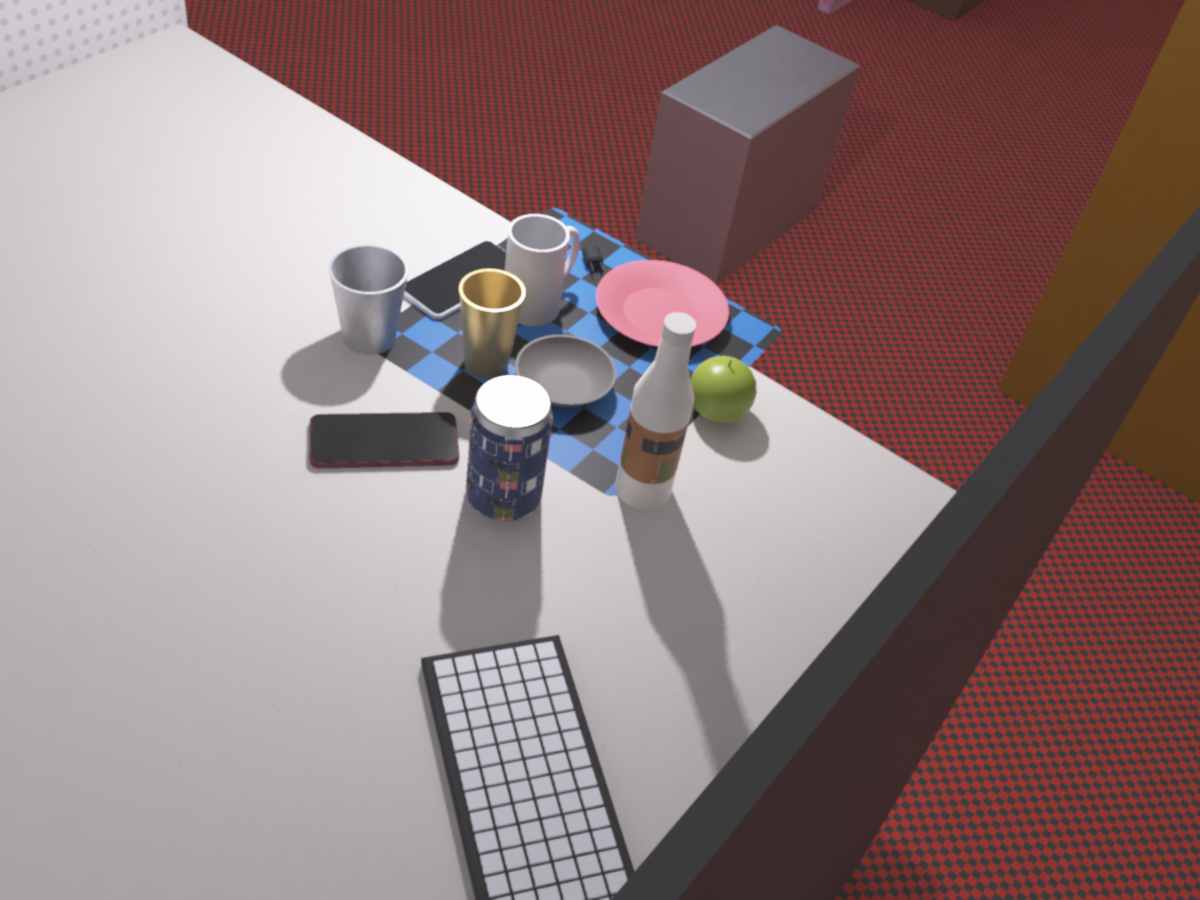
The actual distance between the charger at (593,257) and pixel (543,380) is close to 22 cm.
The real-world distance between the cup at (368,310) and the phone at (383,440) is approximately 15 cm.
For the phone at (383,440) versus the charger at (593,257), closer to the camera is the phone.
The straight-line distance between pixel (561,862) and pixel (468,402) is 55 cm.
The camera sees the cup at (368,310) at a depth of 138 cm.
